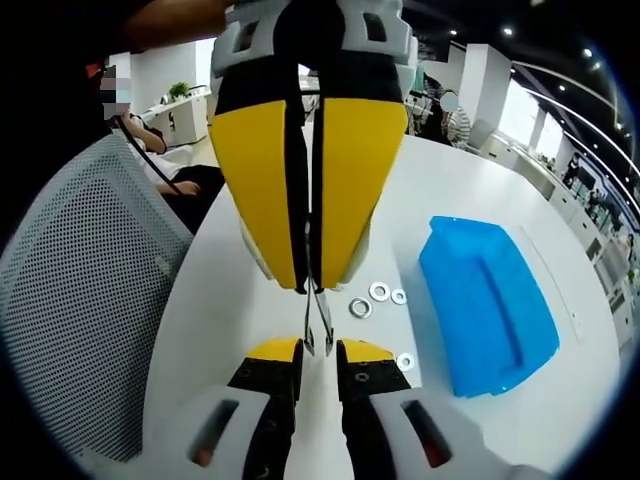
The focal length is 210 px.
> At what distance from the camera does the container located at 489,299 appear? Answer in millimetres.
~174 mm
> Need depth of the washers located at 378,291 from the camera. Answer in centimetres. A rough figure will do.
~18 cm
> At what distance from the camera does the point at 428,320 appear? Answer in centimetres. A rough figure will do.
~16 cm
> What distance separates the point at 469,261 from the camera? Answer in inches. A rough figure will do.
~8 in
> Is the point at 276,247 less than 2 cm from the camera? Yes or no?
no
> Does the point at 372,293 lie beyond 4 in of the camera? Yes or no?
yes
